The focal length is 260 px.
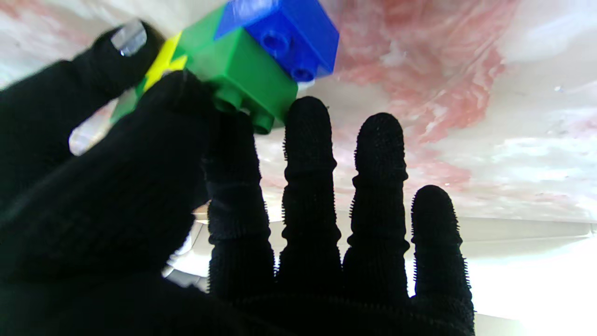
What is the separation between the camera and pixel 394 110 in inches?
5.92

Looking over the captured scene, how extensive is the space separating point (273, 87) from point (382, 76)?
0.058 metres

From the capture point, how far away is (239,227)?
11.2cm

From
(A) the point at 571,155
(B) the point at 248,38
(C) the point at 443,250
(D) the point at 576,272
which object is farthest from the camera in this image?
(D) the point at 576,272

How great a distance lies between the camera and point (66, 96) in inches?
4.12

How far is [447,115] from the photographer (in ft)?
0.484

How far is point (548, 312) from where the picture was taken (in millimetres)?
297

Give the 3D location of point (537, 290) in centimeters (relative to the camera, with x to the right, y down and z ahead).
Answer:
(28.8, 14.5, 30.6)

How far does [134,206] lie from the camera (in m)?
0.050

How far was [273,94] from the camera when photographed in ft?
0.331

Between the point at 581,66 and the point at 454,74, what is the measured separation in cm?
4.7

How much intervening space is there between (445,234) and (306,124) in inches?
3.27

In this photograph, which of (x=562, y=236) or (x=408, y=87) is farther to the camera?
(x=562, y=236)

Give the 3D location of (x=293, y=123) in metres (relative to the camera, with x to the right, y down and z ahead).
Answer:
(-0.004, -0.021, 0.108)

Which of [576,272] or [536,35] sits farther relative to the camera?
[576,272]

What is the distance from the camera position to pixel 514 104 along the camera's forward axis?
0.129 metres

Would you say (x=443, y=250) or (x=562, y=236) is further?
(x=562, y=236)

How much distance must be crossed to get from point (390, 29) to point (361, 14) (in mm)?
13

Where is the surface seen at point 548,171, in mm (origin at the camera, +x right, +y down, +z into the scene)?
(188, -1, 192)

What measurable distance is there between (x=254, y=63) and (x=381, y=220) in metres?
0.081

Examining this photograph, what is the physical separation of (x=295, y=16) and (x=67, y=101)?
101 mm

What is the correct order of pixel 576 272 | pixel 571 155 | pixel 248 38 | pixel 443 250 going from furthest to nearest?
pixel 576 272, pixel 571 155, pixel 443 250, pixel 248 38

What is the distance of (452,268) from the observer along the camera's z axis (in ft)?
0.373
